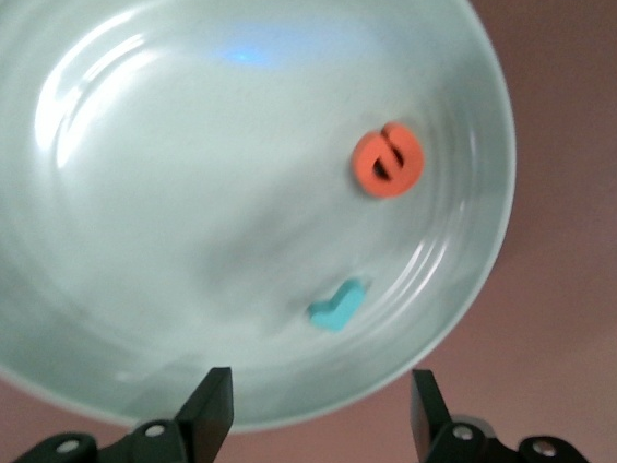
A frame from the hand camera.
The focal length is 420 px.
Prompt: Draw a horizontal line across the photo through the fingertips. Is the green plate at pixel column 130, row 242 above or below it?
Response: above

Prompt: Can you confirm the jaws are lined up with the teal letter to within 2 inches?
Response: yes

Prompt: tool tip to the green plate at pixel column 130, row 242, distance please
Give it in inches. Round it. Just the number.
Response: 4

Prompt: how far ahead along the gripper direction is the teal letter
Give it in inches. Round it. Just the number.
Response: 1

